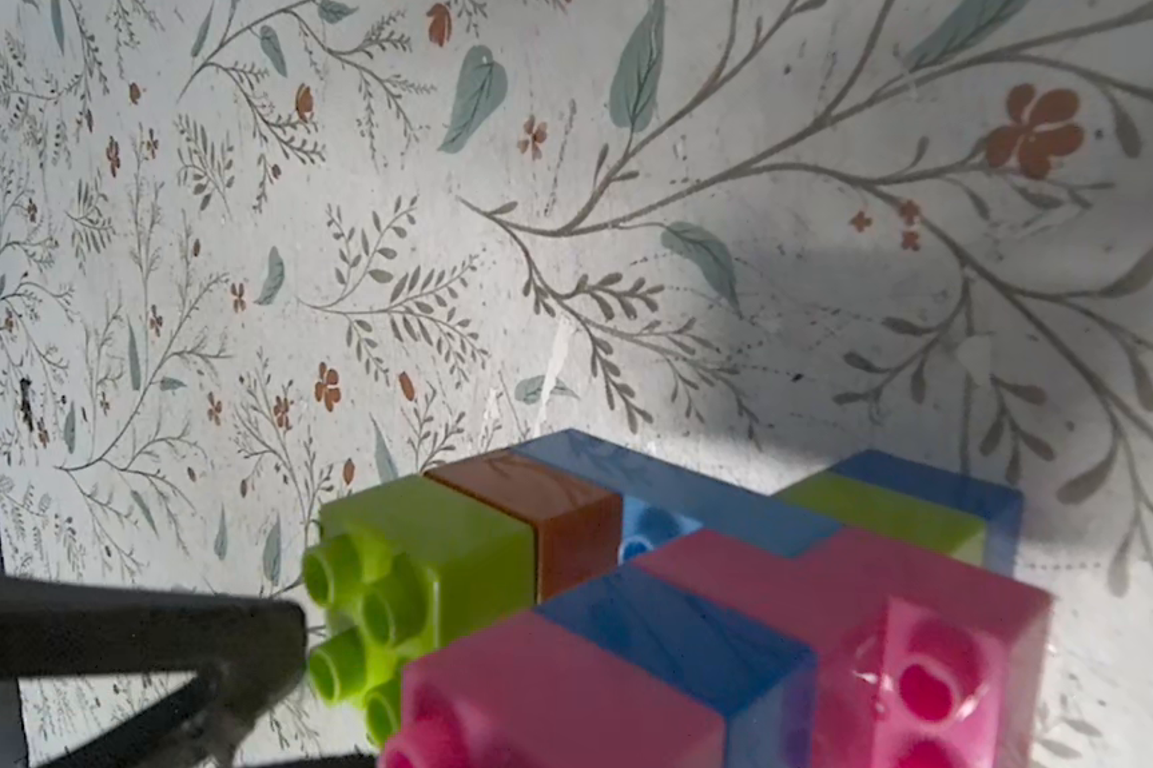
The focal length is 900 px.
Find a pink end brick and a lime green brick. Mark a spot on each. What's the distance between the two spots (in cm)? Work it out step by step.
Pink end brick: pixel (966, 621), depth ≈ 11.6 cm
Lime green brick: pixel (859, 505), depth ≈ 15.6 cm
Offset across the image ≈ 0.7 cm
Depth offset = 15.6 - 11.6 = 4.0 cm
Straight-line distance = √(offset across the image² + depth offset²) = √(0.7² + 4.0²) = 4.1 cm
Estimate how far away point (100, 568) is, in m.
0.477
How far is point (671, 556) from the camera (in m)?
0.129
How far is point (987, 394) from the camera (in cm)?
16.1
